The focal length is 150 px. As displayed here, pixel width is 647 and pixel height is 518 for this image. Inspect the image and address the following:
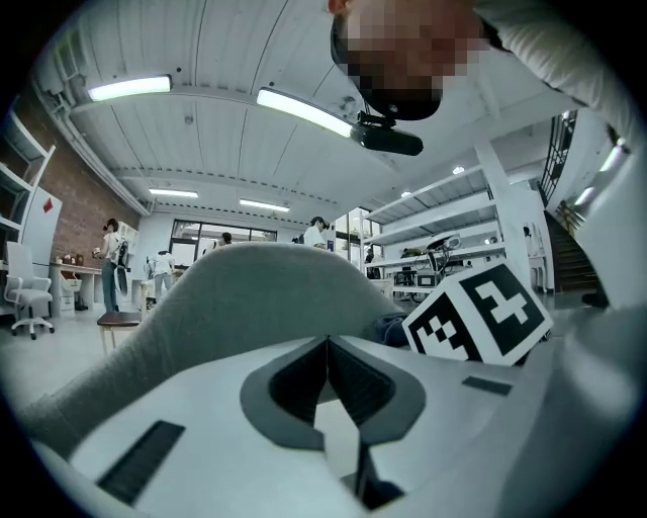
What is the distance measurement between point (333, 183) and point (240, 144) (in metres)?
2.043

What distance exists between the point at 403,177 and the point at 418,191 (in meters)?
1.080

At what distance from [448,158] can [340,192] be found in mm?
2462

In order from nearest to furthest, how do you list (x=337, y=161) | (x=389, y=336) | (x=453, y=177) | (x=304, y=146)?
(x=389, y=336) < (x=453, y=177) < (x=304, y=146) < (x=337, y=161)

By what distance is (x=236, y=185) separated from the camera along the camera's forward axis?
9.325 ft

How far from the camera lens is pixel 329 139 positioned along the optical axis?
2012 mm

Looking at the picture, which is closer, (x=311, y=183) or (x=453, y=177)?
(x=453, y=177)

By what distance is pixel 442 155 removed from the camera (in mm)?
1973

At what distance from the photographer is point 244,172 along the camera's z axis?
2666 millimetres

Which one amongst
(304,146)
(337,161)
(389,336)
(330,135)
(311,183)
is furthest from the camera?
(311,183)

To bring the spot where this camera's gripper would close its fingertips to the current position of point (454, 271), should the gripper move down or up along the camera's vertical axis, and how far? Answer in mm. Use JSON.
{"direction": "down", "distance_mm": 81}

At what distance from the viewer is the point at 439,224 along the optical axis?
158.5cm

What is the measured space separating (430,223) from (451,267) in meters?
0.582

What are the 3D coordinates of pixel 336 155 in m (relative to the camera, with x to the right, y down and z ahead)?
(0.212, -1.844, 2.365)

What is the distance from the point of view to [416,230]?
6.153 feet

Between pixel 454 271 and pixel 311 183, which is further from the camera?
pixel 311 183

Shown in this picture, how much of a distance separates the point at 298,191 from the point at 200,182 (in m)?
2.236

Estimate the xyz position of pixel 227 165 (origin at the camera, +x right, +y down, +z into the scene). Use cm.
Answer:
(-186.4, -183.6, 238.2)

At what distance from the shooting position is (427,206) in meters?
2.039

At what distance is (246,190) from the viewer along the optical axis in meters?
3.029

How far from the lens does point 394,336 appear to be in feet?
0.637

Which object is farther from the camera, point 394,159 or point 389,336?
point 394,159

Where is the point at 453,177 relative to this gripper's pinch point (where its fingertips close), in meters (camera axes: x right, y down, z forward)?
(1.467, -0.994, 1.186)

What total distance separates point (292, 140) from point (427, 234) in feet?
8.395

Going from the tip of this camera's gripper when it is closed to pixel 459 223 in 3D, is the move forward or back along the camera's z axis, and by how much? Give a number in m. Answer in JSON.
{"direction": "forward", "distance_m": 1.403}

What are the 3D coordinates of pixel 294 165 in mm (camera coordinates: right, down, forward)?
(-561, -1808, 2606)

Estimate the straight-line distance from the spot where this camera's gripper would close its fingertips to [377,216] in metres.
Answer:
2.671
